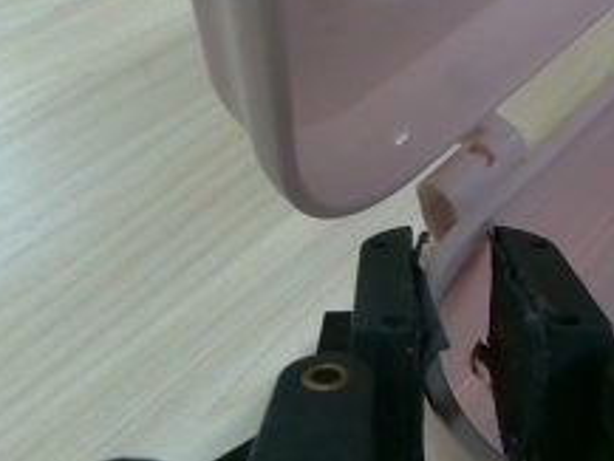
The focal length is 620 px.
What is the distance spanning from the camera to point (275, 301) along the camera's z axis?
0.23 meters

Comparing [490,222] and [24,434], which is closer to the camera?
[490,222]

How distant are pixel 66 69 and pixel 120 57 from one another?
24 millimetres

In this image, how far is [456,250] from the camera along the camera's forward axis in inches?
3.71

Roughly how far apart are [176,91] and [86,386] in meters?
0.14

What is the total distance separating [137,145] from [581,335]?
23.6cm

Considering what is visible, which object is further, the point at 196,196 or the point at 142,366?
the point at 196,196

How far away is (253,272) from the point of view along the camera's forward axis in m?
0.24

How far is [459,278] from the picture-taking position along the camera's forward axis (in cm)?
10.7

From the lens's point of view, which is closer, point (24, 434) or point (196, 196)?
point (24, 434)

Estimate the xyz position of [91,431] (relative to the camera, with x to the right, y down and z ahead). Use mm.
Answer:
(-69, 66, 213)

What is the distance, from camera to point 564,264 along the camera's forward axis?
0.09 meters

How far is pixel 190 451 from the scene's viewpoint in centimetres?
20.6

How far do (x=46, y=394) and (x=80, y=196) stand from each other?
3.21 inches

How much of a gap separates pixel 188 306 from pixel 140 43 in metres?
0.14

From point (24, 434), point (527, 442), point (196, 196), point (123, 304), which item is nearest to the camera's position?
point (527, 442)

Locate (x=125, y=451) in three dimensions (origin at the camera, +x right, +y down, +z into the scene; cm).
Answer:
(-5.7, 7.1, 20.8)

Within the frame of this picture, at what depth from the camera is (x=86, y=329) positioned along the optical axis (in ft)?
0.76

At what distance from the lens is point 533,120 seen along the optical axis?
270mm

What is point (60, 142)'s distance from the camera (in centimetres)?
28.1

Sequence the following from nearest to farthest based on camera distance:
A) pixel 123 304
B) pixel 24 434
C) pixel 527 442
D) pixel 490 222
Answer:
pixel 527 442 < pixel 490 222 < pixel 24 434 < pixel 123 304

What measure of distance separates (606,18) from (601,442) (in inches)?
11.61

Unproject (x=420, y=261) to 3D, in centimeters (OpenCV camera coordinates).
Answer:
(1.8, 0.5, 9.5)
